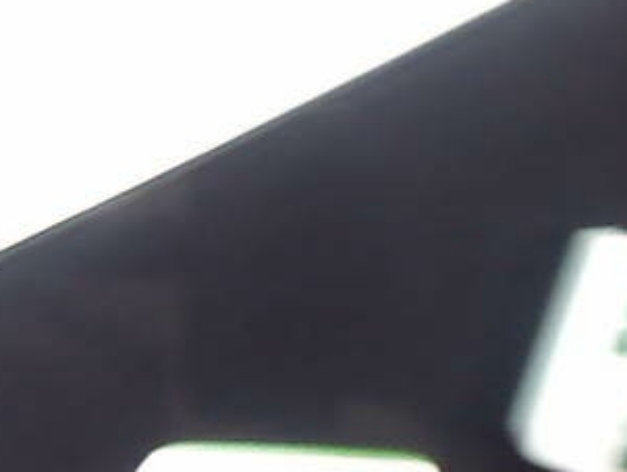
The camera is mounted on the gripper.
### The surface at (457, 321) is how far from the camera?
18.6 centimetres.

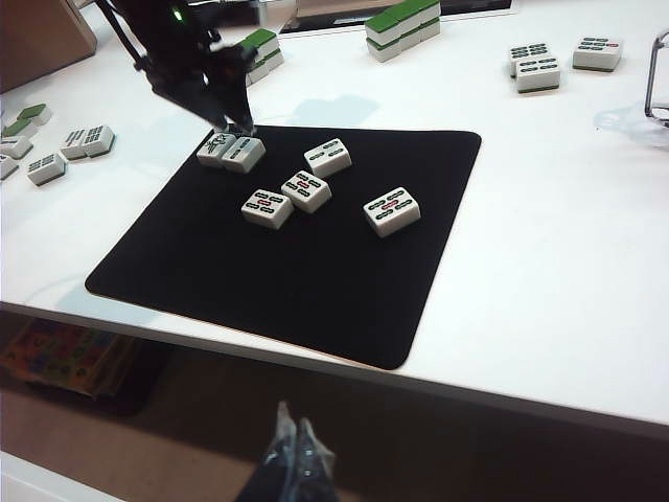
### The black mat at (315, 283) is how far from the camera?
43.4 centimetres.

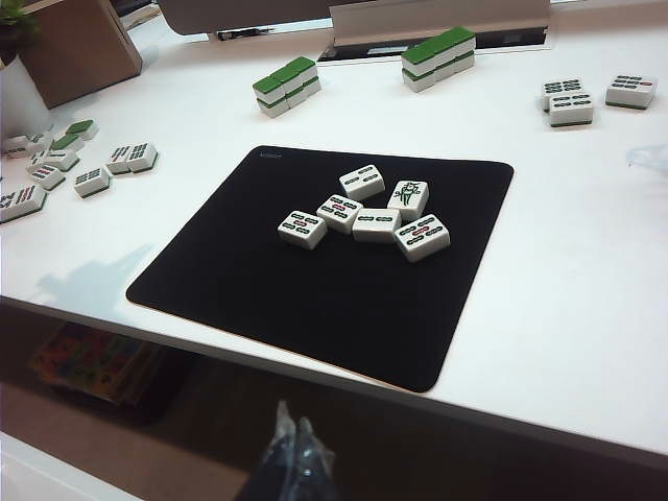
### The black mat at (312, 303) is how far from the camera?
45.8 centimetres.

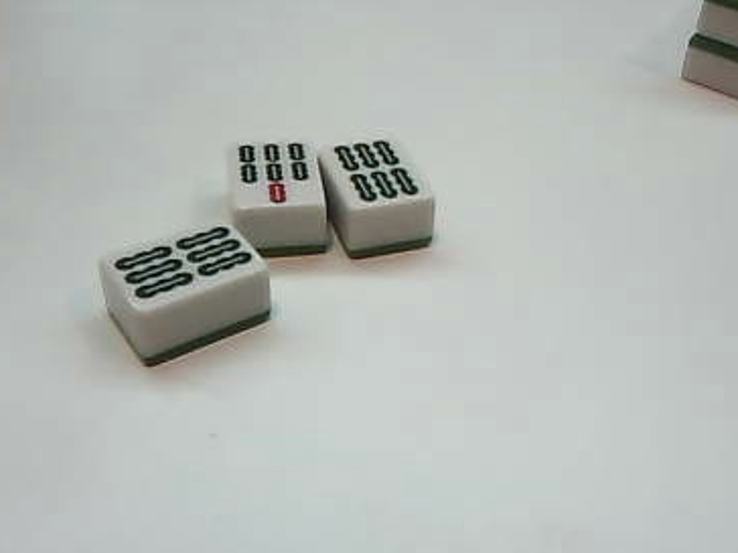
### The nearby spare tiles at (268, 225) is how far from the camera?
32.1 centimetres.

